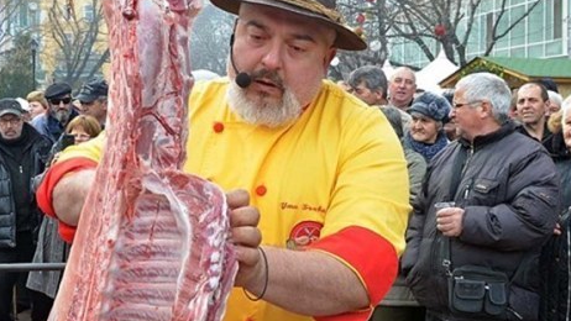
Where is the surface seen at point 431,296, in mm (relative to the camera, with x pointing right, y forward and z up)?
(757, 4504, -706)

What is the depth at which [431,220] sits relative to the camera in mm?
4654

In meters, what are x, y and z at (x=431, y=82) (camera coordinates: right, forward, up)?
(2.52, 14.88, 1.35)

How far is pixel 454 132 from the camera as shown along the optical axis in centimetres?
690

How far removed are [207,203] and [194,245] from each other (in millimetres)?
69

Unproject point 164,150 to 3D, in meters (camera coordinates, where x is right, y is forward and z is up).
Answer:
(-0.19, 1.38, 0.02)

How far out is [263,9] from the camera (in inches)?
80.1

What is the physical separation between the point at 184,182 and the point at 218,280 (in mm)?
166

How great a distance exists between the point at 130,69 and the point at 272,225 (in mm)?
851

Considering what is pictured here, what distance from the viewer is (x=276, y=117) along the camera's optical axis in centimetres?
206

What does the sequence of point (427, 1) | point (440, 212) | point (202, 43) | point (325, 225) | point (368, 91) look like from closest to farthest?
point (325, 225) → point (440, 212) → point (368, 91) → point (427, 1) → point (202, 43)

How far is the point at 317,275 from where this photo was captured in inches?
66.1

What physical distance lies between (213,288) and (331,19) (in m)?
0.91

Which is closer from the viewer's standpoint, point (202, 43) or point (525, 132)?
point (525, 132)

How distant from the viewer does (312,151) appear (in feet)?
6.95

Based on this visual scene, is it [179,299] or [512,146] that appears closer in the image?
[179,299]

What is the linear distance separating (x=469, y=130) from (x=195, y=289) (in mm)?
3479

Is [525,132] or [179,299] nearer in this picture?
[179,299]

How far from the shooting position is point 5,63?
3716 cm

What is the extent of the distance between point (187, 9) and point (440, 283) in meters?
3.36

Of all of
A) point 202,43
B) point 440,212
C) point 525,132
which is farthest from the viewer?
point 202,43

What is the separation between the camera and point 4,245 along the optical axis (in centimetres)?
737

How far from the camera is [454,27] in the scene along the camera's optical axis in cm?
2474
